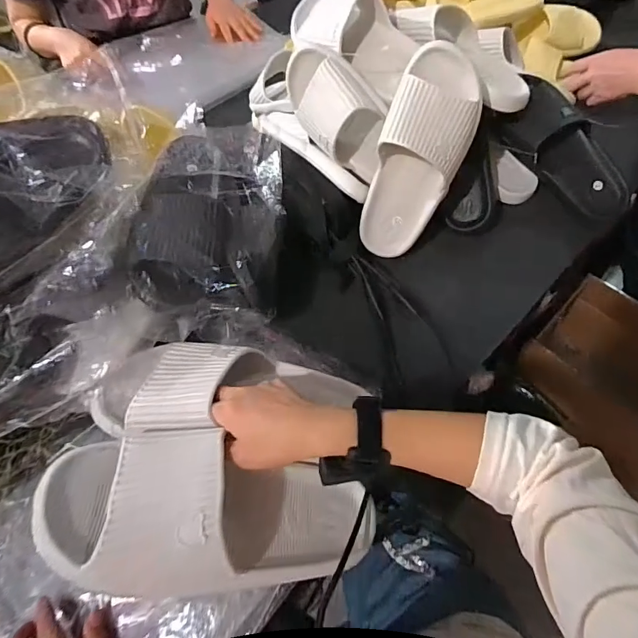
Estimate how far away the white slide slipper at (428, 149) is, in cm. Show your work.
Opposite edges: (460, 50), (376, 255)
Physical span across the line of sight: about 28.6 cm
Span in pixels = sqrt((460 - 376)^2 + (255 - 50)^2) = 222 px
Focal length: about 440 px
Depth = focal length * physical span / span in pixels = 440 * 28.6 / 222 = 56.7 cm
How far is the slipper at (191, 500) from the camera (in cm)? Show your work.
Opposite edges: (30, 521), (362, 497)
Physical span across the line of sight: about 28.1 cm
Span in pixels = sqrt((362 - 30)^2 + (521 - 497)^2) = 333 px
Depth = focal length * physical span / span in pixels = 440 * 28.1 / 333 = 37.1 cm
